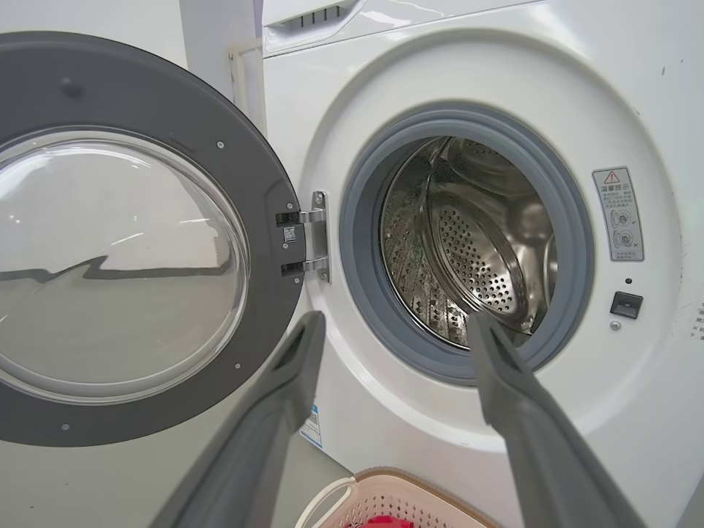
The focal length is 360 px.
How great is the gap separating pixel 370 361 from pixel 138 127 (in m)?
0.42

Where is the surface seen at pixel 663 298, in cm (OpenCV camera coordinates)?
(26.3, 2.8, 27.8)

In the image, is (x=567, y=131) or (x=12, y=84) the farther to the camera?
(x=12, y=84)

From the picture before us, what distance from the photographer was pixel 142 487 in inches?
26.66

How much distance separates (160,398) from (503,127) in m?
0.52

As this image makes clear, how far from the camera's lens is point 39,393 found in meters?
0.41

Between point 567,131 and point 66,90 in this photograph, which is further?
point 66,90

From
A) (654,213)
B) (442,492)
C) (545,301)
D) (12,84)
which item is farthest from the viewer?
(545,301)

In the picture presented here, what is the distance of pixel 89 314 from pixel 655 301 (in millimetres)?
564

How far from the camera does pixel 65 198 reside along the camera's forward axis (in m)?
0.38

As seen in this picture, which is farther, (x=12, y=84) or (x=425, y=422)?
(x=425, y=422)

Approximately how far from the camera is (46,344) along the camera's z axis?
0.40 metres

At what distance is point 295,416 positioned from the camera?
0.273 ft

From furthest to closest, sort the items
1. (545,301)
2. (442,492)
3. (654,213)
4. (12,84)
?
1. (545,301)
2. (442,492)
3. (12,84)
4. (654,213)

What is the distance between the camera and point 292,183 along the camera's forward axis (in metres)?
0.56

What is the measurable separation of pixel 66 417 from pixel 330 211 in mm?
418

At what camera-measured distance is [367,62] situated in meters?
0.43

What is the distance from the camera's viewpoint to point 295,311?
0.62 meters

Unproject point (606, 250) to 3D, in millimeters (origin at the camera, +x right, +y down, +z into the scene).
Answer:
(230, -13, 307)

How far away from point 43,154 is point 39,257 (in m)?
0.10

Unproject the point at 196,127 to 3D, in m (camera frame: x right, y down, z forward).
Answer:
(-0.179, -0.156, 0.443)

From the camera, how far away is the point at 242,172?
0.48m

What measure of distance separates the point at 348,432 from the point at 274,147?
0.49m
